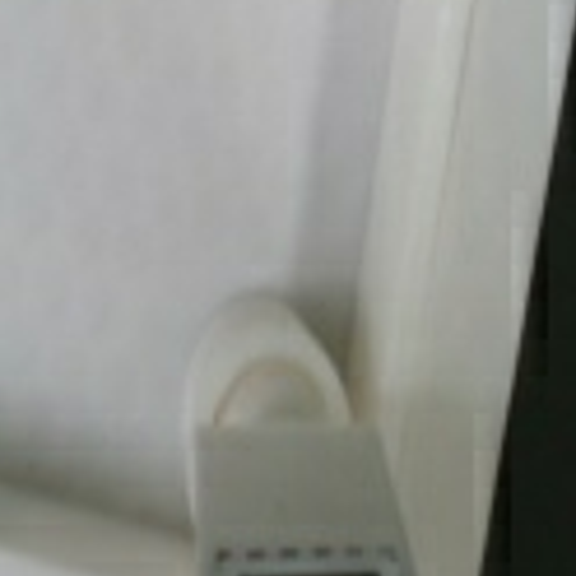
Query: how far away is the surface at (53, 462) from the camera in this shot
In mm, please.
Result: 154
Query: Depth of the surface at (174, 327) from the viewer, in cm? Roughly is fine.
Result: 16
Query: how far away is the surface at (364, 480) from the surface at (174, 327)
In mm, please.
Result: 64
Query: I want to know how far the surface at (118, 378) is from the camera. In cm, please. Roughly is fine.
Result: 16
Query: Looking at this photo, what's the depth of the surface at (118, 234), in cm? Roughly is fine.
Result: 16
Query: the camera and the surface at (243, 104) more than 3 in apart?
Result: Yep
